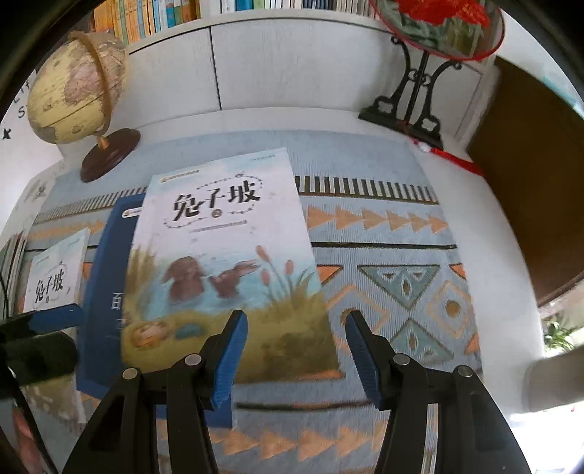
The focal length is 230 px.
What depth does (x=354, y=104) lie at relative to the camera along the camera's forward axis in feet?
1.08

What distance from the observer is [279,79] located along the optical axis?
0.955ft

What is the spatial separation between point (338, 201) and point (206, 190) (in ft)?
0.46

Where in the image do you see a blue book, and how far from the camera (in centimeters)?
[104, 287], 16.0 centimeters

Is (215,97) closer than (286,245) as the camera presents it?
No

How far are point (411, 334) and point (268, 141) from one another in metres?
0.27

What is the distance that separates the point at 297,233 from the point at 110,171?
322 millimetres

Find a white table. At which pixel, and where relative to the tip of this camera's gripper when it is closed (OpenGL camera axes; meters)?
(485, 226), offset (0.256, 0.076, -0.089)

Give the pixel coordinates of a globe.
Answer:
[78, 98]

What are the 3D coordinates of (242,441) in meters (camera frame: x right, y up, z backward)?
(-0.036, -0.130, -0.114)

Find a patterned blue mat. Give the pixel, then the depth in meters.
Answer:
(383, 263), 0.186 meters

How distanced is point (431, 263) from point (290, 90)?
34.4 cm

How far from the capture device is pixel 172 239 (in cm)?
18.9

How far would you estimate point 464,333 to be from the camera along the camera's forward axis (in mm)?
153

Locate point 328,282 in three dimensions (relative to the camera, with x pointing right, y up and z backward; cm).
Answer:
(2.8, -2.1, -17.7)

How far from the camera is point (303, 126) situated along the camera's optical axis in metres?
0.29

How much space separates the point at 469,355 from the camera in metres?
0.14

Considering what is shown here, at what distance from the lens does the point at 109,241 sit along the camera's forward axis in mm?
185

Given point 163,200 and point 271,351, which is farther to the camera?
point 163,200

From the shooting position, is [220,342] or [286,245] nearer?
[220,342]

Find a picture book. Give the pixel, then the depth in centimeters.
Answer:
[222,263], 17.9 centimeters

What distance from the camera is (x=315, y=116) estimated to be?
31.4cm
